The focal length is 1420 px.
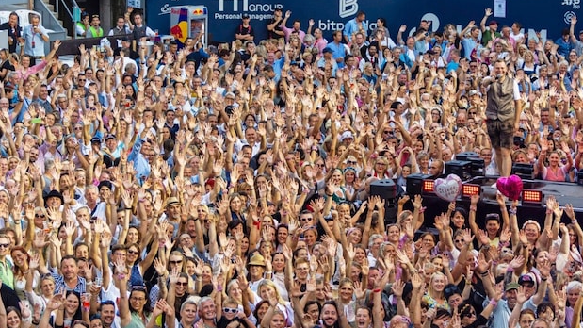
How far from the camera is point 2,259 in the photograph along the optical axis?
40.6ft

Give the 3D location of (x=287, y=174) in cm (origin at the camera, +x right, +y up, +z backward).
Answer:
(-4, -12, -1542)

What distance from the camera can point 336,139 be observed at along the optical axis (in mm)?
17136

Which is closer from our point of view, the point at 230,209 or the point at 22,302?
the point at 22,302

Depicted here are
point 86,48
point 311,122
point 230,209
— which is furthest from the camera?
point 86,48

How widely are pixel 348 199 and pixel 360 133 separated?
1899 mm

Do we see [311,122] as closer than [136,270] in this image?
No

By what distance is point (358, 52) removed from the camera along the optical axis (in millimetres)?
22217

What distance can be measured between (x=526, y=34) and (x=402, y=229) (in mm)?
11601

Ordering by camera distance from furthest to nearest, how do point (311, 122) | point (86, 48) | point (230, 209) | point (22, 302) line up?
point (86, 48)
point (311, 122)
point (230, 209)
point (22, 302)

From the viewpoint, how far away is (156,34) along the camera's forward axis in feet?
79.5

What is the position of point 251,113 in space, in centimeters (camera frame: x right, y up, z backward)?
(-50, 62, -1758)

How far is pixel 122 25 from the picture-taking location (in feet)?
76.0

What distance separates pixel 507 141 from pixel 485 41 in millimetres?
8350

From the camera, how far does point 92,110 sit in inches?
683

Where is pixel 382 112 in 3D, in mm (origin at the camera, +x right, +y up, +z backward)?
(1145, 643, -17848)

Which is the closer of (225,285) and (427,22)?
(225,285)

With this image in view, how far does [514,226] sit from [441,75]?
6.89m

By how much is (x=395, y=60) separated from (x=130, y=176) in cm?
812

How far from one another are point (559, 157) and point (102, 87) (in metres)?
6.40

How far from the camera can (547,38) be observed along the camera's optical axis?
81.9 ft

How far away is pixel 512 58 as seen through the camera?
2140 centimetres

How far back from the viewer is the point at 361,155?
52.9ft
